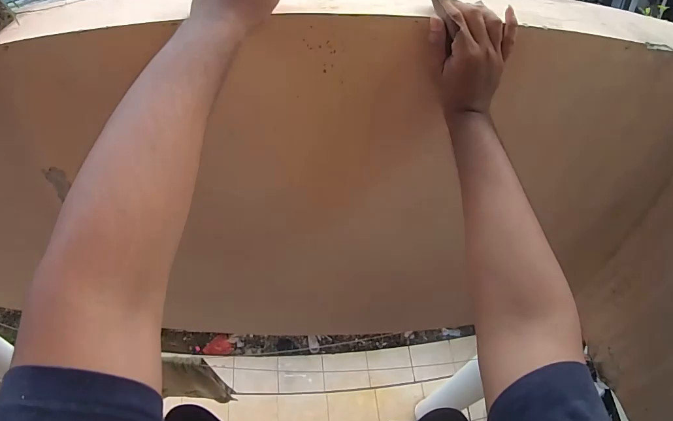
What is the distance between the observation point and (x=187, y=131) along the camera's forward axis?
251mm

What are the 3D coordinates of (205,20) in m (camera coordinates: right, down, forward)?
(-0.110, -0.155, 0.293)

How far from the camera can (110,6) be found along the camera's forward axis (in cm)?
39.3

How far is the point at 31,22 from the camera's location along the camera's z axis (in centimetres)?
37.5

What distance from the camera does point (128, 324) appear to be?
0.193 metres

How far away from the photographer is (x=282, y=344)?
375.3cm

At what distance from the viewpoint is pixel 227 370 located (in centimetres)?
342.1

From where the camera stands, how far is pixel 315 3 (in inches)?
15.50

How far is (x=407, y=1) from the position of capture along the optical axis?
1.367 ft

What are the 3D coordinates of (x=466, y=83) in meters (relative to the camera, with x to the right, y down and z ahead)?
(0.145, -0.136, 0.408)

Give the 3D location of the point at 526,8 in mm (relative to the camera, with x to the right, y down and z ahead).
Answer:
(265, -263, 449)

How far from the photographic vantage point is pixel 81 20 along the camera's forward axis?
366 millimetres
